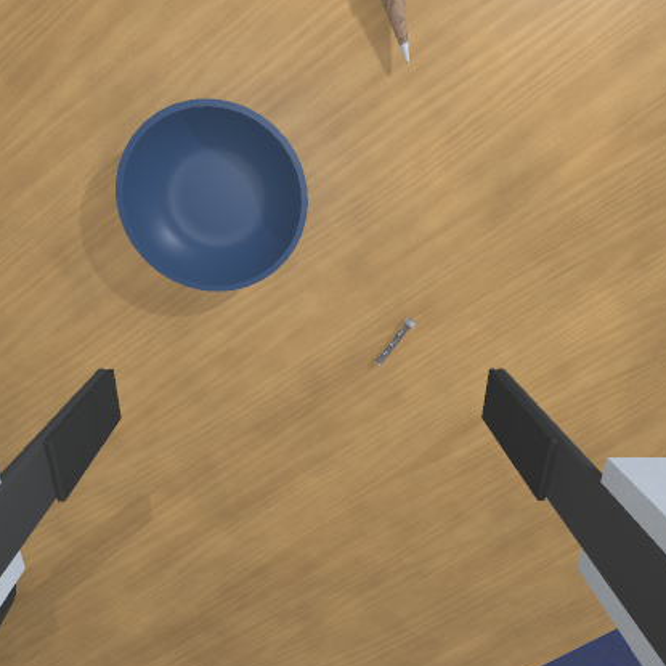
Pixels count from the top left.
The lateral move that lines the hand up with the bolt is 5.3 cm right.
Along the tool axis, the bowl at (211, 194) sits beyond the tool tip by 10.2 cm.
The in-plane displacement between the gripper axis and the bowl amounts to 4.4 cm left and 4.7 cm up.
